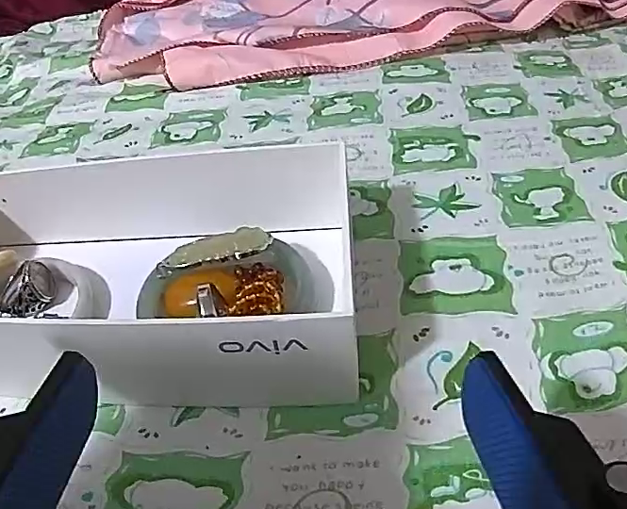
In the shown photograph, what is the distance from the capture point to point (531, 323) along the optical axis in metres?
0.204

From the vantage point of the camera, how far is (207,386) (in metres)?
0.185

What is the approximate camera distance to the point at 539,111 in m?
0.316

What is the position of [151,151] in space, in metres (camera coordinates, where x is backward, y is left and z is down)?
(-0.329, 0.095, -0.060)

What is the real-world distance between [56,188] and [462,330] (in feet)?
0.607

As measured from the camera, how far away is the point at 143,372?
0.182 m

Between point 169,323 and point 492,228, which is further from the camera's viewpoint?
point 492,228

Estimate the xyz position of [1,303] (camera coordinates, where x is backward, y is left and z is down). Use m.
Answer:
(-0.234, 0.140, 0.024)

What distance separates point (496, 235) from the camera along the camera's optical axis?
0.242 m

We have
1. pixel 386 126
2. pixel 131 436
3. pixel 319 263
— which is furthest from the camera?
pixel 386 126

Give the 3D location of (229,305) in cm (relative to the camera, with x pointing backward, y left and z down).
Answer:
(-20.4, 3.0, 1.8)

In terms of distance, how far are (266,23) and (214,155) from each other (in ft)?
0.775

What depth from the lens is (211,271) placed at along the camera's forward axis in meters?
0.217

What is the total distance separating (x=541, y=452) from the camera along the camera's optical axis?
0.084m

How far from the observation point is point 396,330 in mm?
210

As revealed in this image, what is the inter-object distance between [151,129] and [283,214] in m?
0.142

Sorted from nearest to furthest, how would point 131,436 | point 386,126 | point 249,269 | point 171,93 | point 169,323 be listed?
point 169,323 → point 131,436 → point 249,269 → point 386,126 → point 171,93

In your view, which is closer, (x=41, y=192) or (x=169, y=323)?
(x=169, y=323)

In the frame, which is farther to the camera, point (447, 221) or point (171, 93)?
point (171, 93)

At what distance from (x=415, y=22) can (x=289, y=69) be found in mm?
101

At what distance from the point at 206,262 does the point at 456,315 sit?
3.78 inches

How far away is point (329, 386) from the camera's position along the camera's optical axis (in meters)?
0.183

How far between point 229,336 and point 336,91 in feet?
0.758
